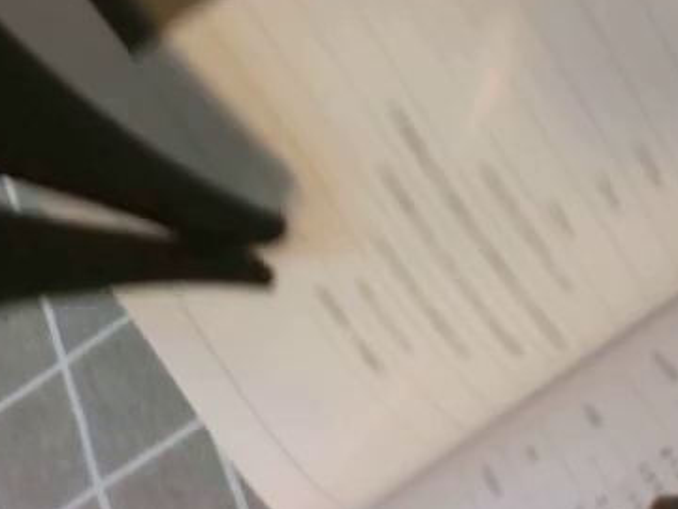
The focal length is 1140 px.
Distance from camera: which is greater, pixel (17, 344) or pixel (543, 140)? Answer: pixel (17, 344)
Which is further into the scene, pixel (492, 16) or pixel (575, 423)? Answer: pixel (575, 423)
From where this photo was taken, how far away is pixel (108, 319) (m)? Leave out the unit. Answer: 0.364
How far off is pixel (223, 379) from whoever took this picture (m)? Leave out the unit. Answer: 0.237
